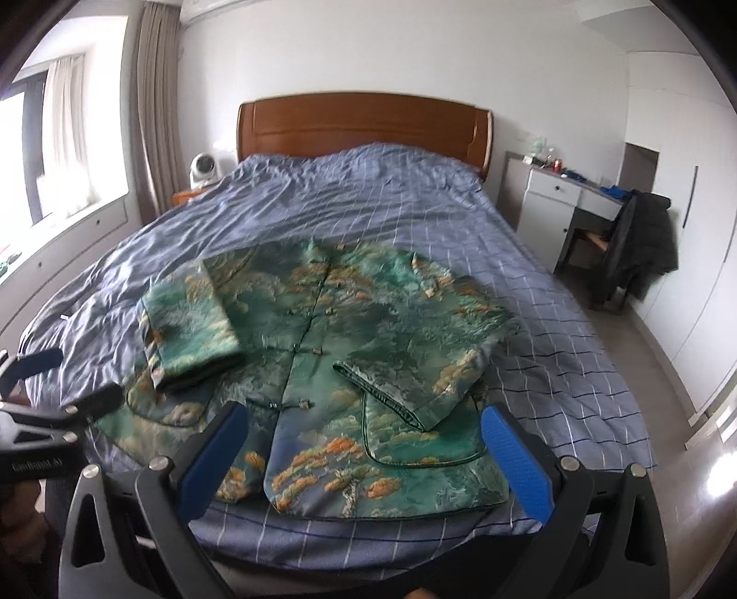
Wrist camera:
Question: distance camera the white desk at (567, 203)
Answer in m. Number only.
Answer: 1.412

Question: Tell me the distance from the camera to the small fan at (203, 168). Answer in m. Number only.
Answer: 1.846

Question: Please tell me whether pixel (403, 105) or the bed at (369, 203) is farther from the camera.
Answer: pixel (403, 105)

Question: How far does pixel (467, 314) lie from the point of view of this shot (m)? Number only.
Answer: 0.418

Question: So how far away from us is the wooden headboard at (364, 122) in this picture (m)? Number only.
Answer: 1.609

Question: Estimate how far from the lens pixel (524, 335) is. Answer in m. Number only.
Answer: 0.481

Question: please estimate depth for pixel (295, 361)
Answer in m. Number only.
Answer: 0.379

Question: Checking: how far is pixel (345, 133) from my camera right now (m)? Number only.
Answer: 1.651

